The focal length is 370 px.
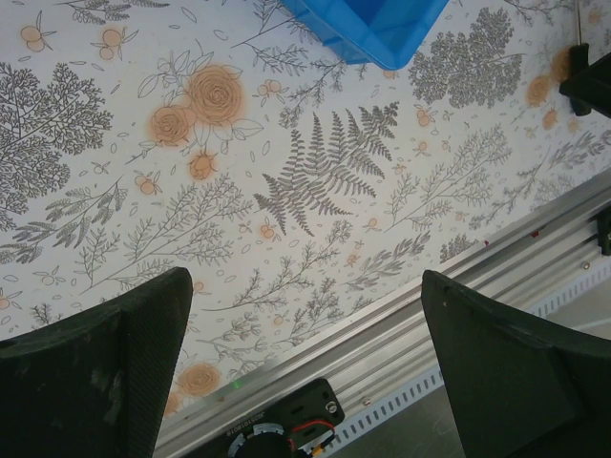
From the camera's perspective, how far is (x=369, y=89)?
0.330m

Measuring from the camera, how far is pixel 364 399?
45.3 cm

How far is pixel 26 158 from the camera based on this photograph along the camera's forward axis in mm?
263

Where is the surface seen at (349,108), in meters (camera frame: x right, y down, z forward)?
(0.043, -0.107, 0.329)

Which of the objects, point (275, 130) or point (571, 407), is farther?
point (275, 130)

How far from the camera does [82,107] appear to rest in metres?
0.265

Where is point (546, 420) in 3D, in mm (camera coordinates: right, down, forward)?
(50, 39, 76)

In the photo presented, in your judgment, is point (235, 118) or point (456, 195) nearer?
point (235, 118)

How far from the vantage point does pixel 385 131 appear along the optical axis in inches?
13.69

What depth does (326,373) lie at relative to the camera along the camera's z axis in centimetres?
42.1

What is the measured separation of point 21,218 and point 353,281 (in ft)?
0.963

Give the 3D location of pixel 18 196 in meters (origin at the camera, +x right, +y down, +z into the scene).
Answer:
(-0.206, -0.025, 0.269)

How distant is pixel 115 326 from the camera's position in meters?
0.087

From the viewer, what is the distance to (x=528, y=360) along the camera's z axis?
0.082 meters

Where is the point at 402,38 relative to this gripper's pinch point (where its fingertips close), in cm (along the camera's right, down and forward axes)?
(6.5, -14.4, 9.4)

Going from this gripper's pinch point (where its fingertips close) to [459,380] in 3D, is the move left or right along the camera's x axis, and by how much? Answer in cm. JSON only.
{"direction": "right", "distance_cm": 4.8}

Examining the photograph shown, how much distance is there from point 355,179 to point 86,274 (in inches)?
9.72

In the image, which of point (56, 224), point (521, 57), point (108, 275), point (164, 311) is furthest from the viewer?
point (521, 57)

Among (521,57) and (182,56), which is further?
(521,57)

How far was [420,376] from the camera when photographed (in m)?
0.473

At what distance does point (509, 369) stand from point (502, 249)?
16.10 inches

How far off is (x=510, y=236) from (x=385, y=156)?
20.7 centimetres

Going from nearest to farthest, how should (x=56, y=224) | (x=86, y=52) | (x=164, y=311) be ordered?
1. (x=164, y=311)
2. (x=86, y=52)
3. (x=56, y=224)

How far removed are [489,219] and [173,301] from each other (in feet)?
1.304

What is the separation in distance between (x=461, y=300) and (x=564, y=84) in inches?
15.68

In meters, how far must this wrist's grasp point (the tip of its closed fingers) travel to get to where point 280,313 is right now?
0.235

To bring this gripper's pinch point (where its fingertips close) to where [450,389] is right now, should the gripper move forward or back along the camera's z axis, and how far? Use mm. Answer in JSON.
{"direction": "back", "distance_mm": 27}
